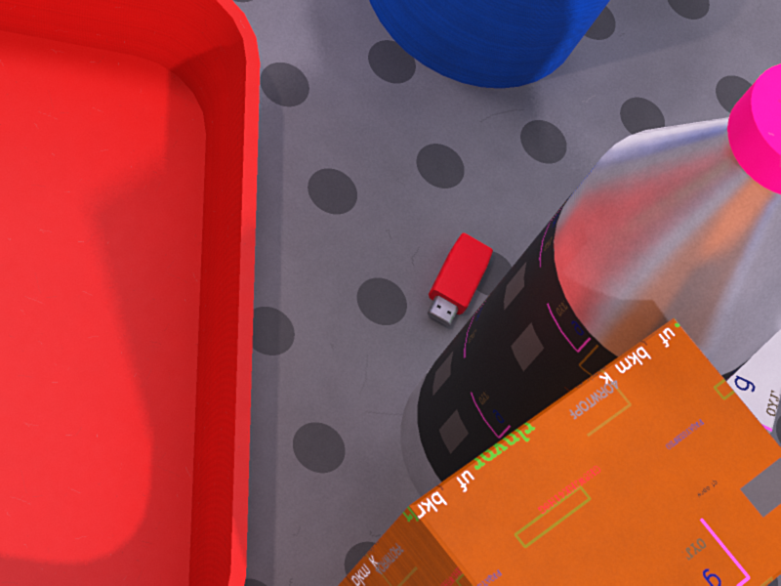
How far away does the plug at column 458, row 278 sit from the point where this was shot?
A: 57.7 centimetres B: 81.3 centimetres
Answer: B
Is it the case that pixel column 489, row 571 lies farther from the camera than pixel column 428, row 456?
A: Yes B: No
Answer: B
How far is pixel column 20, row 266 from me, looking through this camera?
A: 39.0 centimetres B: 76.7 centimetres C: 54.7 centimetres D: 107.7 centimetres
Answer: B
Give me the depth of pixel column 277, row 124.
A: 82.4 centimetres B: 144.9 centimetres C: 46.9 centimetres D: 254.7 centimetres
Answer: A
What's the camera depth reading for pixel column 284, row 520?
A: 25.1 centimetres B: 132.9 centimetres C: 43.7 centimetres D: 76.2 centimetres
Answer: D
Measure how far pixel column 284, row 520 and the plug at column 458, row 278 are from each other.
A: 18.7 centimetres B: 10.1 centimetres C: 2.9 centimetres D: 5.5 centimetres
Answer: B
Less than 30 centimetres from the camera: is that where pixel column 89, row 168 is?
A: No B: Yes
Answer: A
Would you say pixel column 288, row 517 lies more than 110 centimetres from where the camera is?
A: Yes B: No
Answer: B
